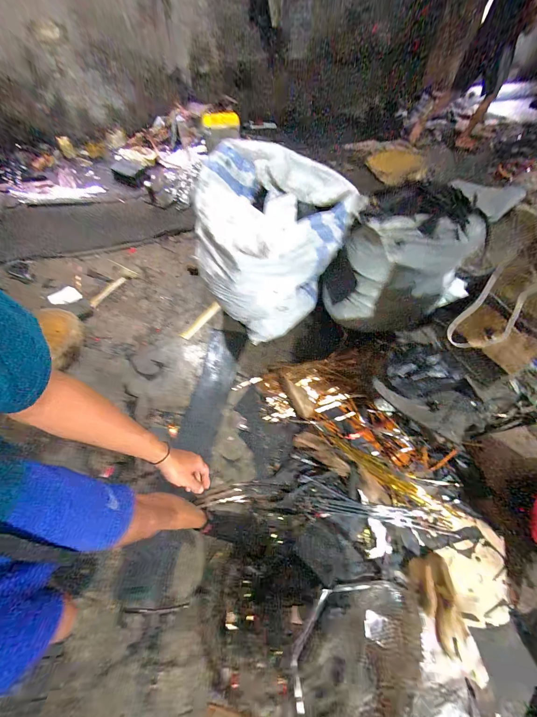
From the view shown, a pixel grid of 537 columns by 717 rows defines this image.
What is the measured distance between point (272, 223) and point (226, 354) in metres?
0.628

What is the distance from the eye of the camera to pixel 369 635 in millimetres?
761

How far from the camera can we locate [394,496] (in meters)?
0.961

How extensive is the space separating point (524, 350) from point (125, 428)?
3.139 ft

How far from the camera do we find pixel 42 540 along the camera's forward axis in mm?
451

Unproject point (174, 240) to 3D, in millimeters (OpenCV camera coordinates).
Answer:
(-617, -770, 1727)

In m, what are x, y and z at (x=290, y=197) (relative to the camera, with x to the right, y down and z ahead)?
(0.099, -0.719, 1.177)

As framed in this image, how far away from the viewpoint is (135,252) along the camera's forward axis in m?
1.774

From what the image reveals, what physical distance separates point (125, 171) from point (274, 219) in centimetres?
197.8

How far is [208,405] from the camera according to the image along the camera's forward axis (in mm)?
1173

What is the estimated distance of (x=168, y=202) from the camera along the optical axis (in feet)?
6.832

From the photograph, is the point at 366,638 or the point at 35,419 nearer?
the point at 35,419

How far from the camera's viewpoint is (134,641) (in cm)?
78.6

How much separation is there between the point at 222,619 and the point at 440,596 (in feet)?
2.235

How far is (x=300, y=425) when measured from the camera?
1118 millimetres

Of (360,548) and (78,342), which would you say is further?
(78,342)

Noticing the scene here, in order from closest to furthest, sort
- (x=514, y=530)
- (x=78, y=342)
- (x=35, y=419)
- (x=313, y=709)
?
1. (x=35, y=419)
2. (x=313, y=709)
3. (x=514, y=530)
4. (x=78, y=342)

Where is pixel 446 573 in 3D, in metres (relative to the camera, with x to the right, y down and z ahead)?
(0.576, 0.694, 0.851)

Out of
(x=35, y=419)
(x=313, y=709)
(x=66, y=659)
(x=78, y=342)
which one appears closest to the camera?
(x=35, y=419)

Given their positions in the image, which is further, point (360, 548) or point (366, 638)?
point (360, 548)

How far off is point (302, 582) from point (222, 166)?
1.551 meters

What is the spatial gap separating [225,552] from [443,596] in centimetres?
70.4

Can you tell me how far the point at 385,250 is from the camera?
3.525 feet
